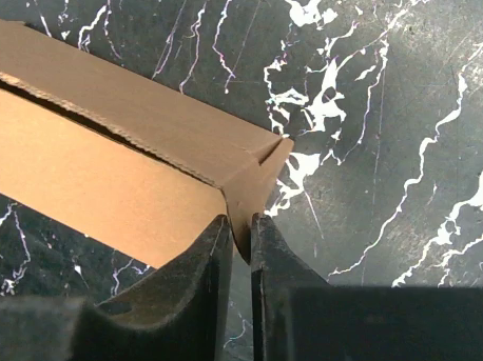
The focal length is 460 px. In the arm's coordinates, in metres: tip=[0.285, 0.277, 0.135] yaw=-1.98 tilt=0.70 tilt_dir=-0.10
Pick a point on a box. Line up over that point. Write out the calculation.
Box: at (49, 145)
Where the gripper would land: (298, 159)
Offset right in the picture ≈ -0.085 m
Offset up in the picture ≈ 0.020 m
Picture right, in the arm's axes = (cos(yaw), sin(yaw)) = (cos(-1.98), sin(-1.98)) = (-0.398, -0.917)
Picture up, in the arm's axes = (-sin(yaw), cos(yaw)) = (0.917, -0.398)
Move = offset right * picture right + offset up * picture up = -0.085 * (-0.398, -0.917) + 0.020 * (0.917, -0.398) = (0.052, 0.070) m
Target = tip + move = (0.285, 0.277) + (0.052, 0.070) = (0.337, 0.347) m
Distance to move = sqrt(0.052^2 + 0.070^2) = 0.087 m
Already lined up (within 0.02 m)? 0.087 >= 0.02, so no
